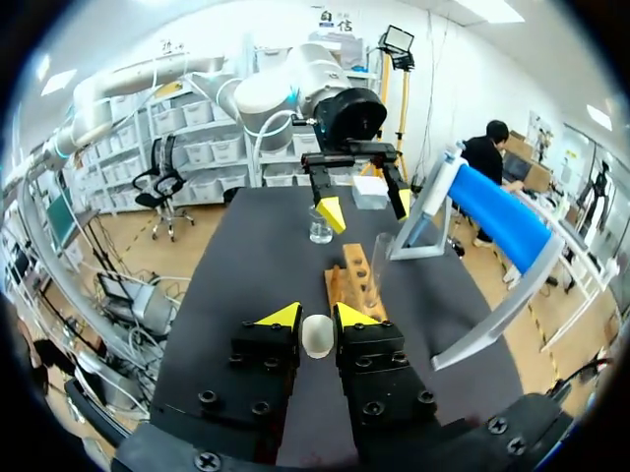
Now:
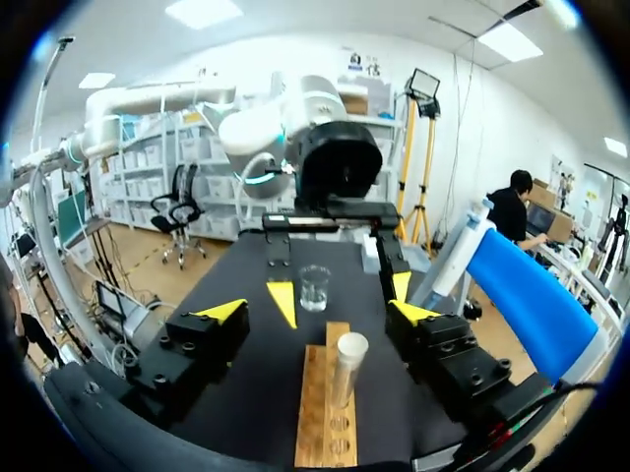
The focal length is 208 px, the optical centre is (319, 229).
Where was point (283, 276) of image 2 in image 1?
[330, 193]
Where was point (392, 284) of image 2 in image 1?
[399, 198]
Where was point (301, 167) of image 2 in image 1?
[334, 119]
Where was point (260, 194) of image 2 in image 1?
[270, 146]
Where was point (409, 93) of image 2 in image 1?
[383, 48]
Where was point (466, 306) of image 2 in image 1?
[449, 243]
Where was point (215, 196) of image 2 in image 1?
[195, 163]
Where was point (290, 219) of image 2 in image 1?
[325, 157]
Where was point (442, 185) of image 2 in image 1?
[418, 132]
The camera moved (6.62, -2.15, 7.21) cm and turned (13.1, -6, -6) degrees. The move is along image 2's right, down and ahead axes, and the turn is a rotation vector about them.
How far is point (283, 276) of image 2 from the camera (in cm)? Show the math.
Same point in image 1: (330, 193)
Lens distortion: small
Without the rotation = (330, 193) rotated by (-13.1, 6, 6) degrees = (353, 243)
Shift in x = 353 - 283 = 70 px
Pixels from centre = 353 - 319 = 34 px
Depth = (focal length * move right - pixels from centre * move ahead) / shift = (208 * 6.62 - 34 * 7.21) / 70 = (1376.96 - 245.14) / 70 = 1131.82 / 70 = 16.2 cm
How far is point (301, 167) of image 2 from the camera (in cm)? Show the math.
Same point in image 1: (334, 119)
Lens distortion: too large to triangulate
Estimated depth: about 16.6 cm
